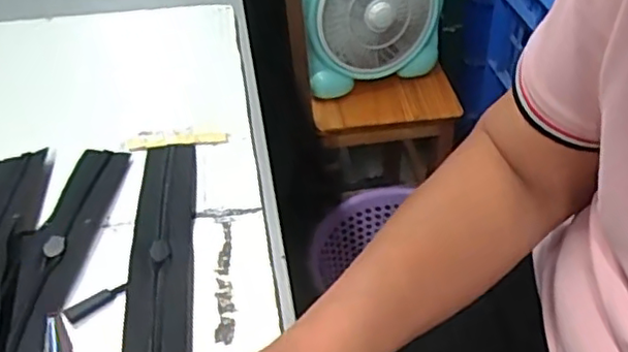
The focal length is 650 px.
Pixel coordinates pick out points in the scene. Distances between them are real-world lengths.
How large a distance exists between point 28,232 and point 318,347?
0.198 metres

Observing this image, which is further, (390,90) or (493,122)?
(390,90)

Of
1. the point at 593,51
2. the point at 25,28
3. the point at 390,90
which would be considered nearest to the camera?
the point at 593,51

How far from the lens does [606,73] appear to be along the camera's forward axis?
0.862ft

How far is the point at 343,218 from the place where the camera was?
1.028 m

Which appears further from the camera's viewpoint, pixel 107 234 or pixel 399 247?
pixel 107 234

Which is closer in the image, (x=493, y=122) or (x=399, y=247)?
(x=399, y=247)

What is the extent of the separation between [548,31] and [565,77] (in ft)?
0.102

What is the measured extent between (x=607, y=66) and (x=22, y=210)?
0.324m

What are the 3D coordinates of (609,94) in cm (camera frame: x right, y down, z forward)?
(12.6, -3.5, 26.5)

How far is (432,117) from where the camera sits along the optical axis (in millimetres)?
954

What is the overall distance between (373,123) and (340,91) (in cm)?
7.7

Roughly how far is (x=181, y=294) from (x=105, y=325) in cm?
4.0

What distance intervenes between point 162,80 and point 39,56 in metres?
0.105

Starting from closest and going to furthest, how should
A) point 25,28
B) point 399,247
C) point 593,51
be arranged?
point 593,51, point 399,247, point 25,28

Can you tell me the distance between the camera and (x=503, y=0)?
0.988 m

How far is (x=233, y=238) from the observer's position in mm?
392

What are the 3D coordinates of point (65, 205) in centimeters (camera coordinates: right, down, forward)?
(-14.6, 1.7, 40.7)

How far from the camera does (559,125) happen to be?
33.3 cm

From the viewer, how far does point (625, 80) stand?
0.834 ft

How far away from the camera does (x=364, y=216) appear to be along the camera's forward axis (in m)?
1.046

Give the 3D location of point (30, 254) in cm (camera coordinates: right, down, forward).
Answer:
(-15.2, 4.2, 37.4)

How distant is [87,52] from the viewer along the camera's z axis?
589 mm
